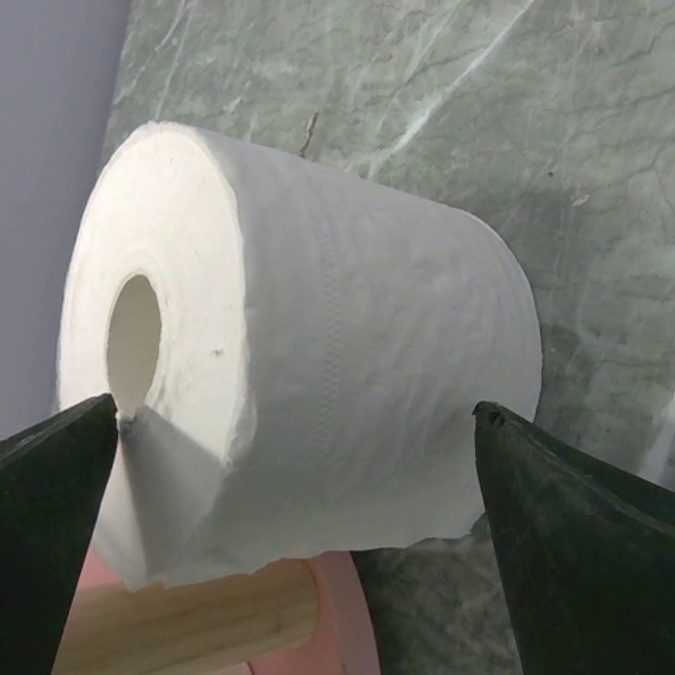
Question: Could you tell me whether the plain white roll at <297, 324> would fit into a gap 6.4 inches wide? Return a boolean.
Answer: true

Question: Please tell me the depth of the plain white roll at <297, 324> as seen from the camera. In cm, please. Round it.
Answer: 12 centimetres

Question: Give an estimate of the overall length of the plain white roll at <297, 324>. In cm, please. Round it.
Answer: 14 centimetres

